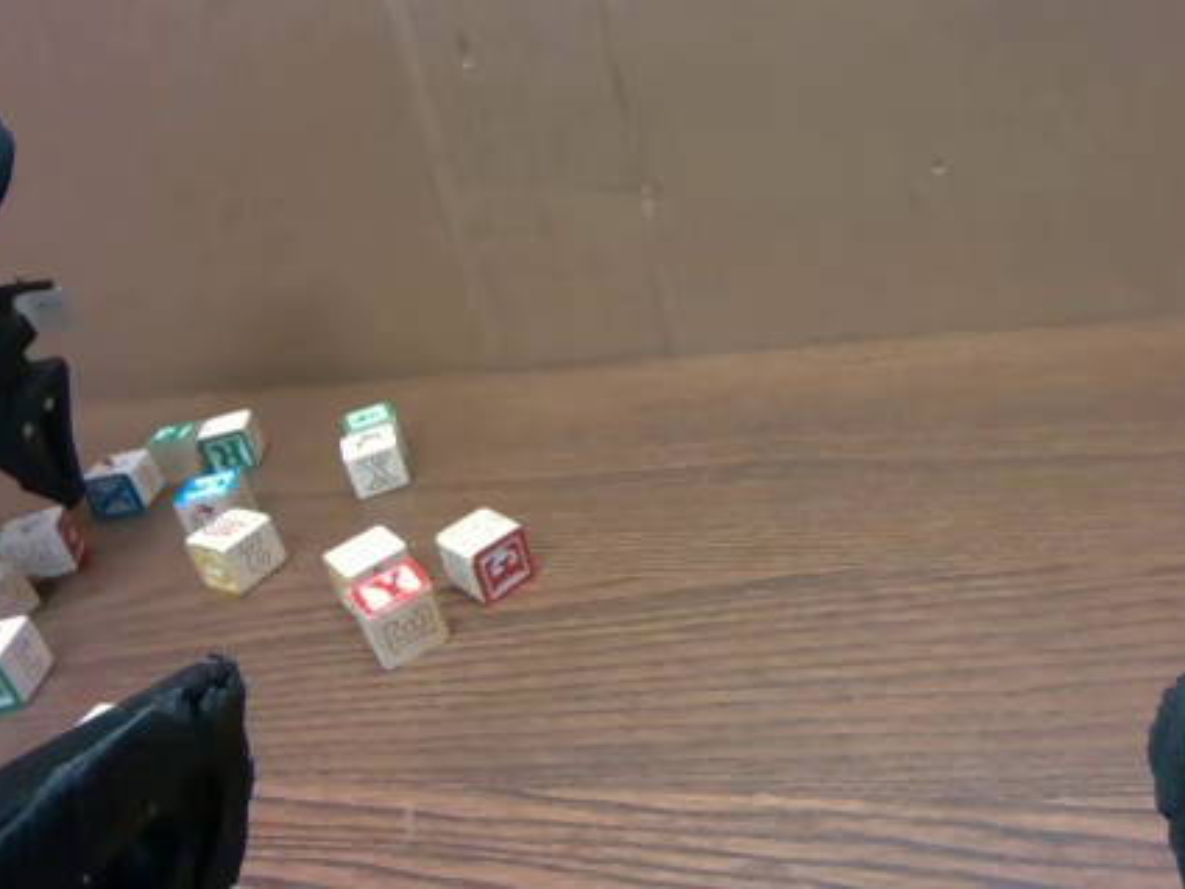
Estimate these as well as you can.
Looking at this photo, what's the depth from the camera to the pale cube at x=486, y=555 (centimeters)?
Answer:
41.3 centimeters
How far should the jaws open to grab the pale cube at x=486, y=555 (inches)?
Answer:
1.6 inches
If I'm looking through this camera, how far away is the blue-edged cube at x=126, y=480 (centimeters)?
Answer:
55.2 centimeters
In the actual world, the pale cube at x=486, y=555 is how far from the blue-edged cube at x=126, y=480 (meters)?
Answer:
0.294 meters
